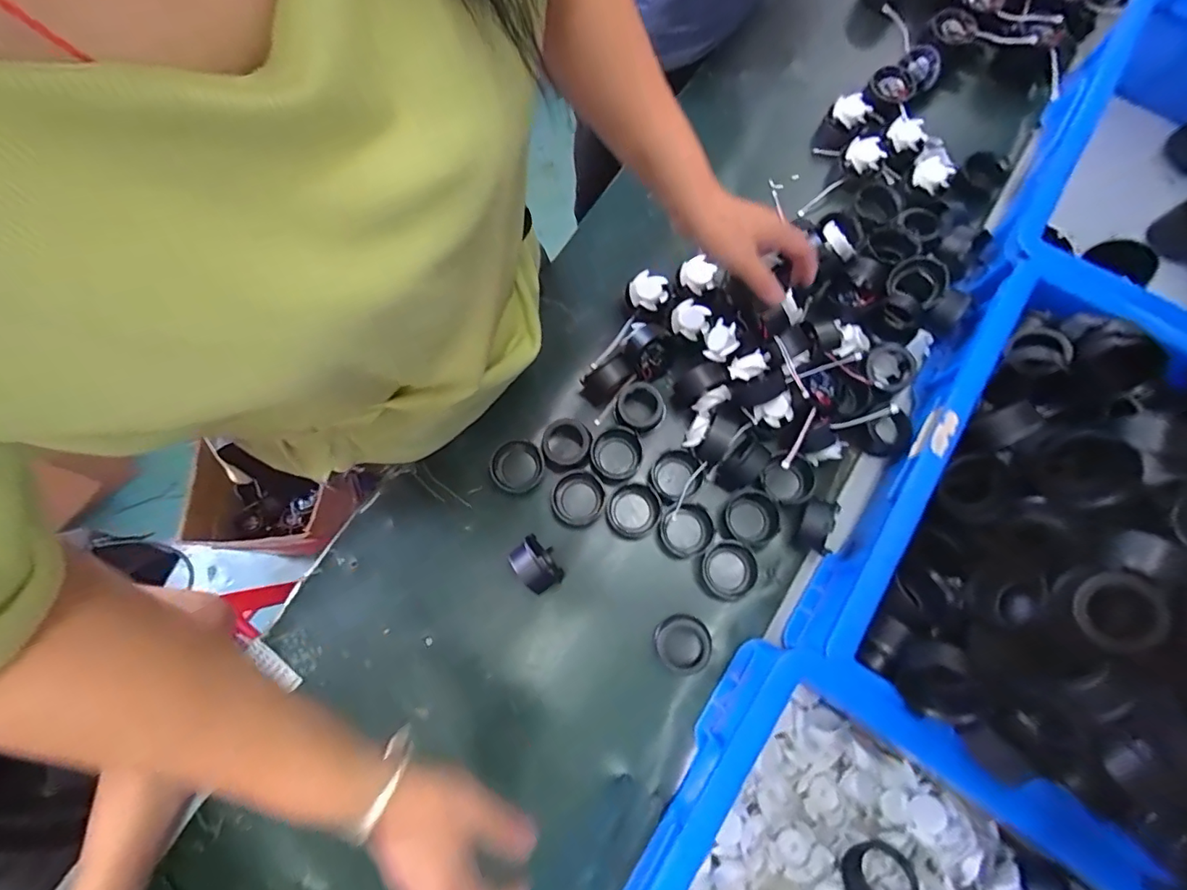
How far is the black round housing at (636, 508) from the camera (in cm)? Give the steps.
Endpoints: (604, 511), (661, 511)
Actual size ~ 5.8 cm
Size in pixels = 661 - 604 = 57 px
Focal length ~ 520 px
Depth = focal length * actual size / size in pixels = 520 * 5.8 / 57 = 52.9 cm
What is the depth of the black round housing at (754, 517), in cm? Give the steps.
Endpoints: (753, 491), (753, 549)
Actual size ~ 5.9 cm
Size in pixels = 549 - 491 = 58 px
Depth = focal length * actual size / size in pixels = 520 * 5.9 / 58 = 52.9 cm
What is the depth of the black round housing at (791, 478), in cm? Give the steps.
Endpoints: (760, 481), (815, 481)
Actual size ~ 5.6 cm
Size in pixels = 815 - 760 = 55 px
Depth = focal length * actual size / size in pixels = 520 * 5.6 / 55 = 52.9 cm
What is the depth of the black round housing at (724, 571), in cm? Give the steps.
Endpoints: (728, 541), (728, 601)
Actual size ~ 6.0 cm
Size in pixels = 601 - 541 = 60 px
Depth = focal length * actual size / size in pixels = 520 * 6.0 / 60 = 52.0 cm
